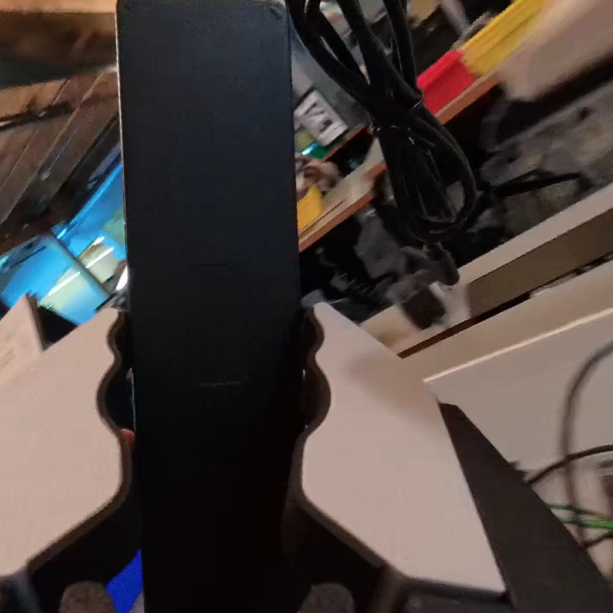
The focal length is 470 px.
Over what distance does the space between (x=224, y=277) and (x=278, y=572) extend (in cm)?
8.0

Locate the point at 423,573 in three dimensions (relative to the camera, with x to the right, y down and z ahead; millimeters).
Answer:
(15, 36, 64)

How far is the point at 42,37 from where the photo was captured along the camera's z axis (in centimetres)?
314.2

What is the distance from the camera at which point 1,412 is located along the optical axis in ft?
0.257

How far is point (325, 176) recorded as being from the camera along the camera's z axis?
2579 millimetres

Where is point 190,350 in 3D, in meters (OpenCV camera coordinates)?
(-0.031, 0.012, 0.117)

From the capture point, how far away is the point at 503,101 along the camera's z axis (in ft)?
6.167

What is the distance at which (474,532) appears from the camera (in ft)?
0.235

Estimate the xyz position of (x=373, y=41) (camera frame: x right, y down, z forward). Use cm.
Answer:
(1.6, -7.4, 14.8)

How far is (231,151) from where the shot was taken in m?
0.127

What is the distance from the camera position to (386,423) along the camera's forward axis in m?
0.091

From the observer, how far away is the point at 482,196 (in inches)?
102.70

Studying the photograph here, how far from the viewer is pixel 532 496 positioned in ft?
0.261
